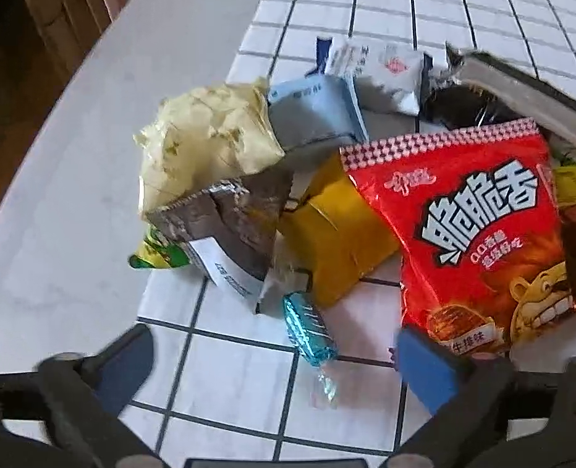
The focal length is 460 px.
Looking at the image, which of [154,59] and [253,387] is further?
[154,59]

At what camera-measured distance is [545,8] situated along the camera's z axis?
34.7 centimetres

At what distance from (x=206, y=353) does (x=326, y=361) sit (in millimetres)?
52

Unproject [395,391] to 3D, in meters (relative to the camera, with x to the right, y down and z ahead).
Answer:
(0.045, 0.066, 0.183)

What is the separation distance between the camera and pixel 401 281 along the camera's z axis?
0.642 ft

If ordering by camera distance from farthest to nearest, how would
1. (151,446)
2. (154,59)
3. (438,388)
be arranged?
(154,59)
(151,446)
(438,388)

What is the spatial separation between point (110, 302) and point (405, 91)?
195mm

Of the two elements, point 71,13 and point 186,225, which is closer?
point 186,225

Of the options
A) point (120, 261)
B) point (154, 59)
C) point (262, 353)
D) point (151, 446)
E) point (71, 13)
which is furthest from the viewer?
point (71, 13)

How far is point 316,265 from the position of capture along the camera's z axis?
0.665 ft

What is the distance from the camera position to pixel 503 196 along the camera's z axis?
184 mm

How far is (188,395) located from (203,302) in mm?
44

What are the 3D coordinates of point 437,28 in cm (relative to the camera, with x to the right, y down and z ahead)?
(11.6, -15.7, 31.7)

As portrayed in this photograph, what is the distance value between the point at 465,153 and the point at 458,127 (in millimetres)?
43

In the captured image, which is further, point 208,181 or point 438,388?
point 208,181

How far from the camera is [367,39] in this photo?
1.011ft

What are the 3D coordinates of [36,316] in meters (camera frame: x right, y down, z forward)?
(-0.124, 0.042, 0.203)

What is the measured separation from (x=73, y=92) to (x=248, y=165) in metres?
0.178

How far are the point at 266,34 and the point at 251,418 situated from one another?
10.11 inches

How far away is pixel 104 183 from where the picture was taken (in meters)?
0.246

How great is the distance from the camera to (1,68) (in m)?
1.522

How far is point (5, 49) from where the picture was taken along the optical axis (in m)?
1.597

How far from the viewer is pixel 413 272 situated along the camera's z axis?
0.584 feet
